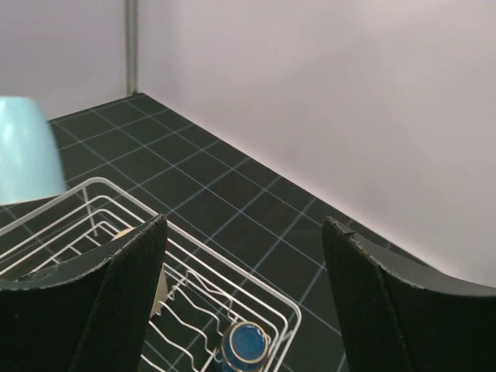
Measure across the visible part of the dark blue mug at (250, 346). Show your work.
Physical size ≈ 5.8 cm
Edges: (221, 346), (267, 346)
Apparent size = 267 − 221 = 46 px
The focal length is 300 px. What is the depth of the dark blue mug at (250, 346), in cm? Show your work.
Depth = focal length × physical size ÷ apparent size = 300 × 5.8 ÷ 46 = 37.8 cm
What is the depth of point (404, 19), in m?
0.542
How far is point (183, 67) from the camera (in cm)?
85.9
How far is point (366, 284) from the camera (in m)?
0.093
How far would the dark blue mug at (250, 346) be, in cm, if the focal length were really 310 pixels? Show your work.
Depth = focal length × physical size ÷ apparent size = 310 × 5.8 ÷ 46 = 39.1 cm
